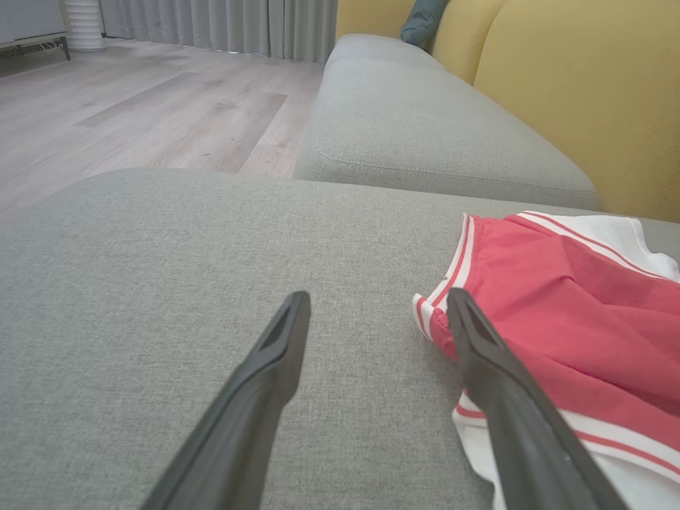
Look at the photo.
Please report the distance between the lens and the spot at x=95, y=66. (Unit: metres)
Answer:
Estimated at 2.39 metres.
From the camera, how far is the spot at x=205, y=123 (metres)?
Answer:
Looks like 1.67 metres.
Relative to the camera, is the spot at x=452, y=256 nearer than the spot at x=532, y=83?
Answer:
yes
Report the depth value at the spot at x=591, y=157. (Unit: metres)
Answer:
The camera is 0.68 metres from the spot at x=591, y=157.
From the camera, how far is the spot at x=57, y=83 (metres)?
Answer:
Somewhere near 1.99 metres.
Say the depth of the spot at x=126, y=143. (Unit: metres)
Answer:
It's 1.40 metres away.
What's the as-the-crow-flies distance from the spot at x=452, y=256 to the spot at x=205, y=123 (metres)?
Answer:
Roughly 1.67 metres.
